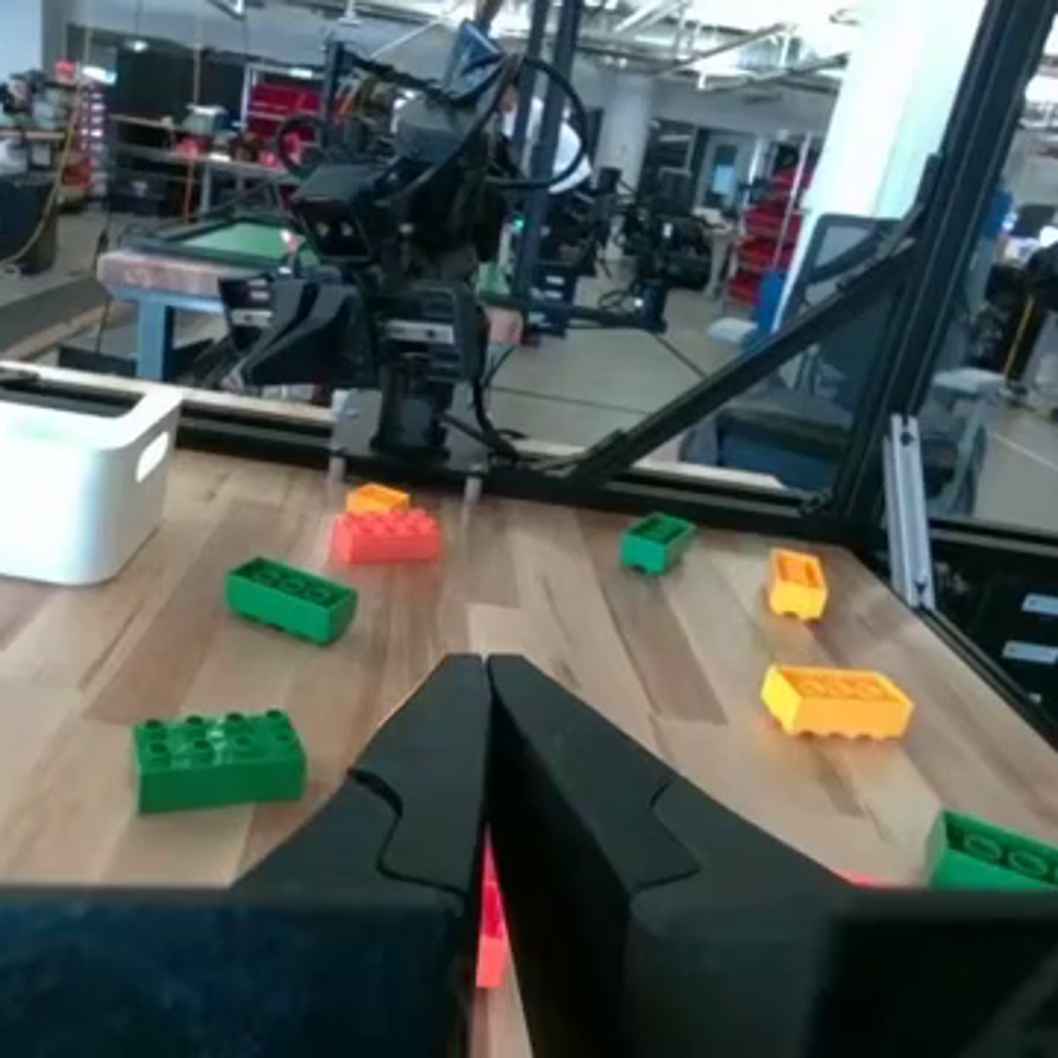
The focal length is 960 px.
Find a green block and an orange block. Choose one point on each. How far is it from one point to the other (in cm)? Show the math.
Green block: pixel (213, 759), depth ≈ 36.0 cm
Orange block: pixel (847, 703), depth ≈ 47.1 cm
Gap across the image ≈ 29.2 cm
Depth gap = 47.1 − 36.0 = 11.1 cm
Distance = √(gap across the image² + depth gap²) = √(29.2² + 11.1²) = 31.2 cm
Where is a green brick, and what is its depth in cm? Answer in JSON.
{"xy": [983, 856], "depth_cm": 36.5}
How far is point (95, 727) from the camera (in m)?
0.399
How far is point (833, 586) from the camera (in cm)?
67.0
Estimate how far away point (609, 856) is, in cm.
6.4
